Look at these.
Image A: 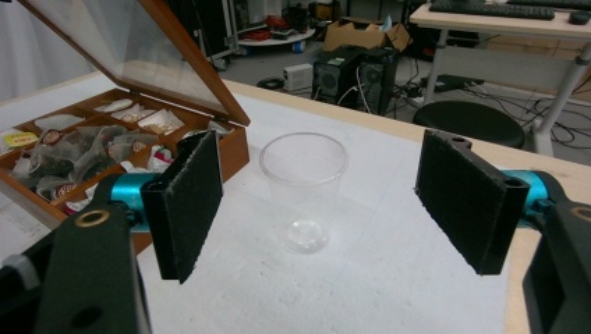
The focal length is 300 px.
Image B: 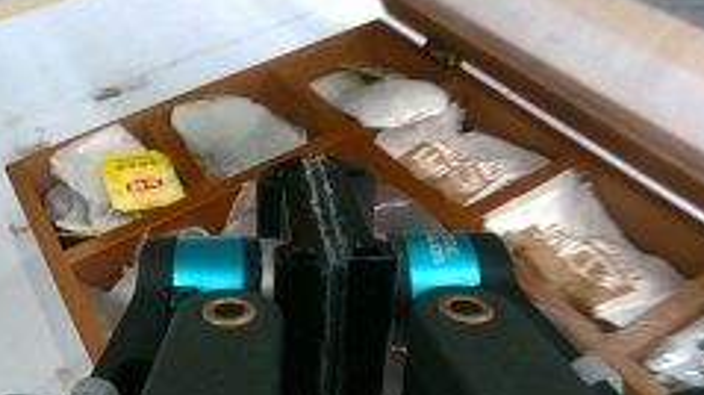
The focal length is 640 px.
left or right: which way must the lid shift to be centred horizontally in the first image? right
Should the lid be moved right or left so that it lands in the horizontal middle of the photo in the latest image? left
